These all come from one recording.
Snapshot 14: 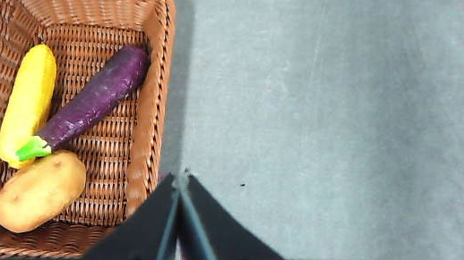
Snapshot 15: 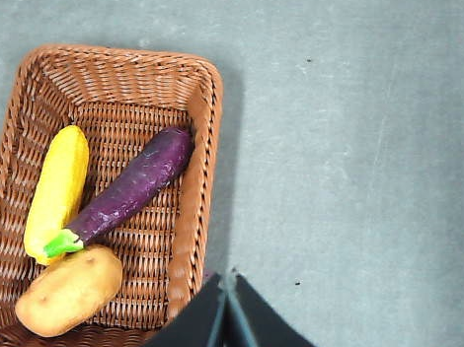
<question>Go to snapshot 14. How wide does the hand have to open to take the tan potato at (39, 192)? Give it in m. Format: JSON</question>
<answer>{"estimate_m": 0.056}</answer>
